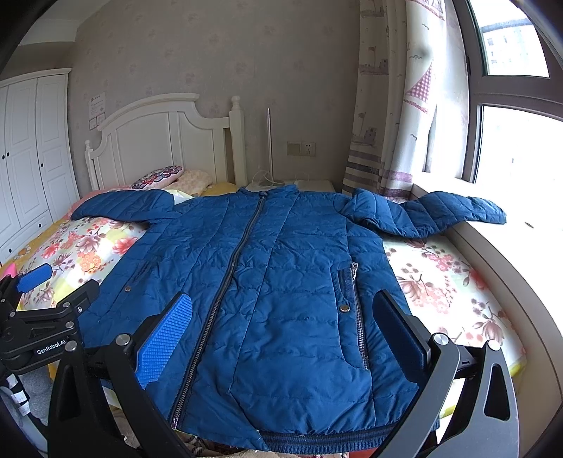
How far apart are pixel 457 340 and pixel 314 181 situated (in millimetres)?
1191

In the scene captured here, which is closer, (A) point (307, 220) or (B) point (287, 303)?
(B) point (287, 303)

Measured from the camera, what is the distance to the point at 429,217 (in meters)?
0.44

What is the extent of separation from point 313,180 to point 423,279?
107.4cm

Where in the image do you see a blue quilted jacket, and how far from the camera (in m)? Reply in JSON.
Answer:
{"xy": [274, 282], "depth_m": 0.301}

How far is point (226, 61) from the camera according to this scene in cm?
99.5

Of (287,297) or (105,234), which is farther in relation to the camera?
(105,234)

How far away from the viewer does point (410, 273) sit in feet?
1.10

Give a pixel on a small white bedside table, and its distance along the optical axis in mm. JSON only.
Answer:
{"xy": [310, 185], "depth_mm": 1218}

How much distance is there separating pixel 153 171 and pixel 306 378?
145.2cm

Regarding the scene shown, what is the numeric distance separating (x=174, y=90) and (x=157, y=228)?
1.21 meters

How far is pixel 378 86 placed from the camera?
76.4 cm

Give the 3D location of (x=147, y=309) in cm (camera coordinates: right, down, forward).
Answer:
(-18.5, 10.2, 24.1)

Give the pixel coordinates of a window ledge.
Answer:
[521, 226]

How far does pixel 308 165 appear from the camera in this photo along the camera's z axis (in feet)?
4.27

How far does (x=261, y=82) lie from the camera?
1064 mm

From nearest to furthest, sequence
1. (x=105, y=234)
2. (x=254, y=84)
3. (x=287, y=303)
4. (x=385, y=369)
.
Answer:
1. (x=385, y=369)
2. (x=287, y=303)
3. (x=105, y=234)
4. (x=254, y=84)

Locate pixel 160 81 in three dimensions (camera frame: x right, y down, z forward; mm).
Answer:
(-848, -1053, 1052)

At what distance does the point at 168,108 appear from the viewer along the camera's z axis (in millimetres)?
1118

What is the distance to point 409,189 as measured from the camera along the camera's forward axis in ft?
2.03
